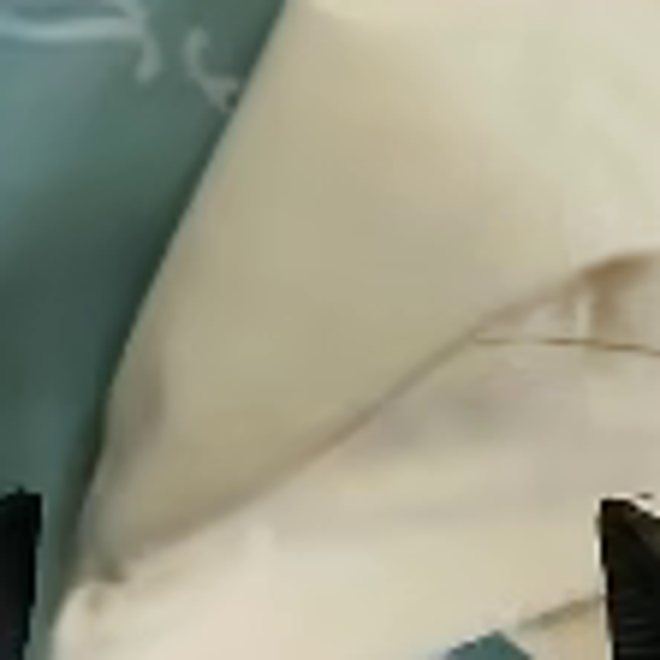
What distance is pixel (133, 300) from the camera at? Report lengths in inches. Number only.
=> 5.8
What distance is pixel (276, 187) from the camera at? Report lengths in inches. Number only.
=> 5.8
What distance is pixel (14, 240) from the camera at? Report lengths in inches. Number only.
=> 5.3
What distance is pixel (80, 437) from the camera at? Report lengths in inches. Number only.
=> 6.0
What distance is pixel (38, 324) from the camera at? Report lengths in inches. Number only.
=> 5.6
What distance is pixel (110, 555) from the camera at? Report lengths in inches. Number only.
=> 6.3
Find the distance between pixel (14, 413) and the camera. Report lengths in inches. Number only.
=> 5.7
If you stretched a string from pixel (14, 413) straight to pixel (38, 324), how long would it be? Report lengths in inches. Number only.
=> 0.4
